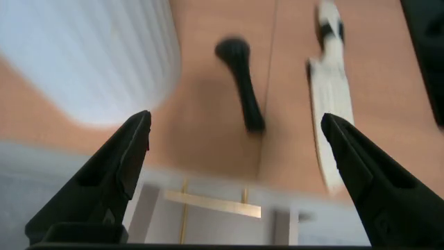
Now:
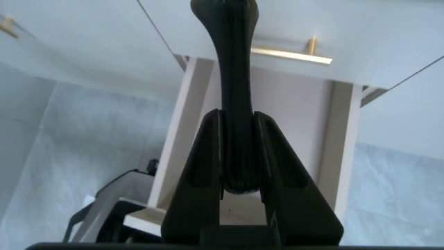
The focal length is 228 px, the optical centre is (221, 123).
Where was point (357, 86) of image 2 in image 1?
[293, 213]
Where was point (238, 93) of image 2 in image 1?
moved
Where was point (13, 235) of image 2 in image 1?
out of view
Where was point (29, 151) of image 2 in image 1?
out of view
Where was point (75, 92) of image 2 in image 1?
[12, 186]
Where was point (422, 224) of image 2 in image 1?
out of view
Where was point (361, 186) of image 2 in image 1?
out of view
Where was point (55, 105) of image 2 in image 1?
out of view
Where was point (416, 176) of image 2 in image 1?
out of view
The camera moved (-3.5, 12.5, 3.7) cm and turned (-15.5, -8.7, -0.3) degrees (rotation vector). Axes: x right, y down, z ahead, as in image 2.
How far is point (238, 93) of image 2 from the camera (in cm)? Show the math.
Match in image 1: it moved, so can't triangulate
Estimated depth: about 11.5 cm
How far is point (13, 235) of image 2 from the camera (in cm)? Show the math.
Match in image 1: out of view, so can't triangulate
Estimated depth: about 105.3 cm
